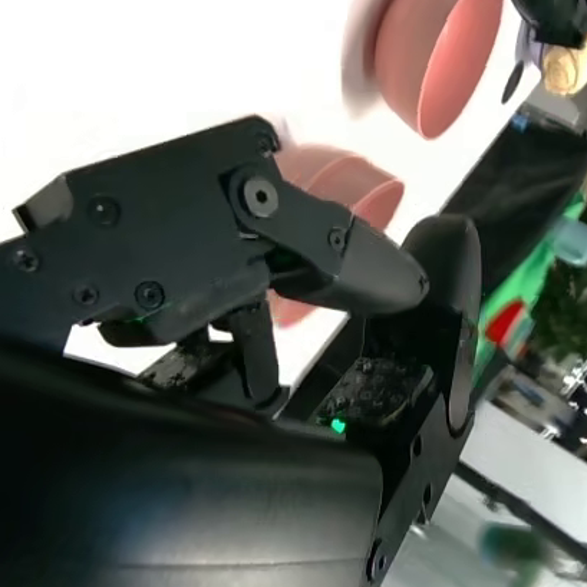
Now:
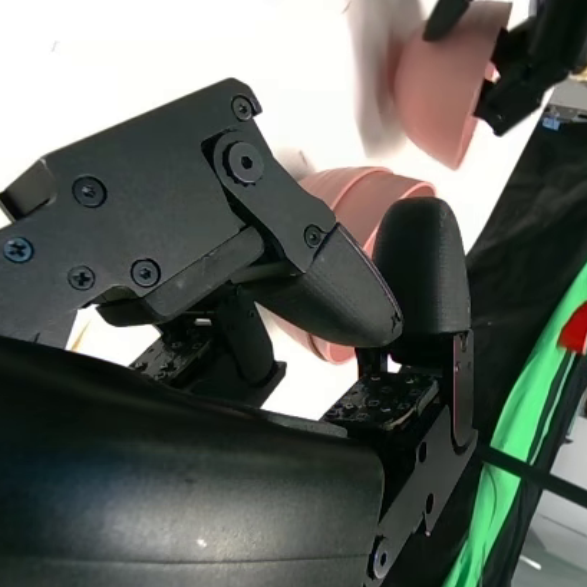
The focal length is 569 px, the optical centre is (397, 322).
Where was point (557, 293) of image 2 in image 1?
[489, 287]
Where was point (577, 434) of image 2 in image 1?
[480, 417]
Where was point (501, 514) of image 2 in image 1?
hidden
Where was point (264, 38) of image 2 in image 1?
[269, 2]
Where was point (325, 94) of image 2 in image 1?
[315, 64]
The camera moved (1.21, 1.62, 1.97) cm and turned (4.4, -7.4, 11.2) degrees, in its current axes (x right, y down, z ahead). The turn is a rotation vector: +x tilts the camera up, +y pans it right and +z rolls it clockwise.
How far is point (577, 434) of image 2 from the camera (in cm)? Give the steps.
Match in image 1: (480, 417)
Lens distortion: small
Corrected for the turn = (480, 417) rotated by (-4.4, 7.4, -11.2) degrees = (581, 440)
Disparity in y = 440 - 434 = 6 px, too small to triangulate
Estimated depth: about 176.3 cm
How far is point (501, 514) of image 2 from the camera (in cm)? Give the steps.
Match in image 1: hidden, so can't triangulate
Estimated depth: about 103.7 cm
